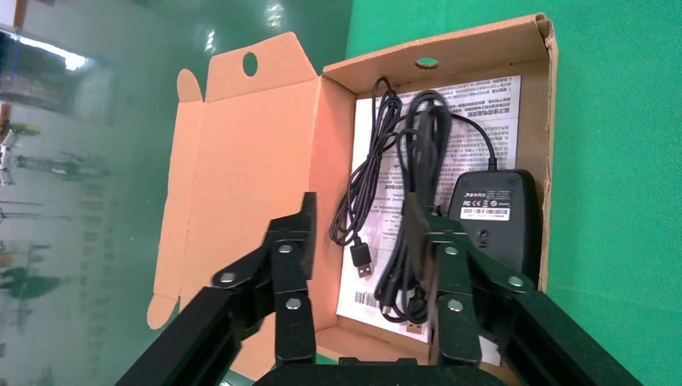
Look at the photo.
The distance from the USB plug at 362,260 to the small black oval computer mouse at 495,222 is 11.3 cm.
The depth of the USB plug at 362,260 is 28.5 cm.
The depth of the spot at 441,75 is 26.2 cm.
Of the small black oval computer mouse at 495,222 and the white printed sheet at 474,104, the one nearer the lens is the small black oval computer mouse.
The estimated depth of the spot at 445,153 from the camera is 25.8 cm.
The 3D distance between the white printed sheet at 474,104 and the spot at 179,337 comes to 23.3 cm.
